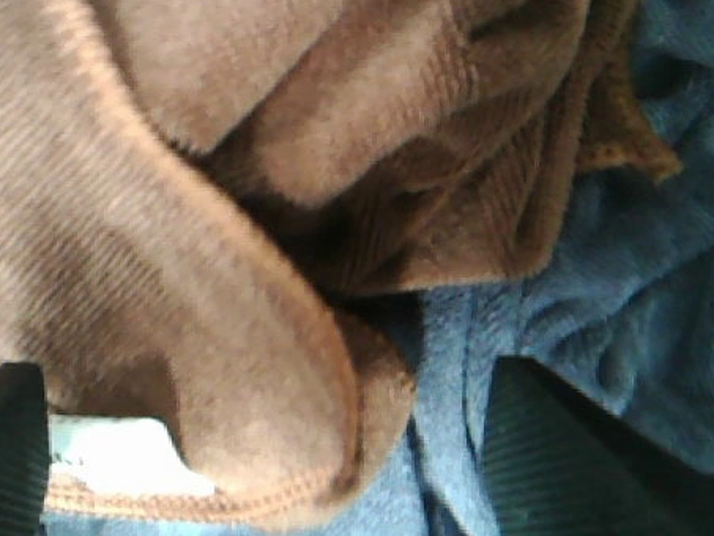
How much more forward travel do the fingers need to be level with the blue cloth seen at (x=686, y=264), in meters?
around 0.04 meters
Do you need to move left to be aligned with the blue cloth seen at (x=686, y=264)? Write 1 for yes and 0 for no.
0
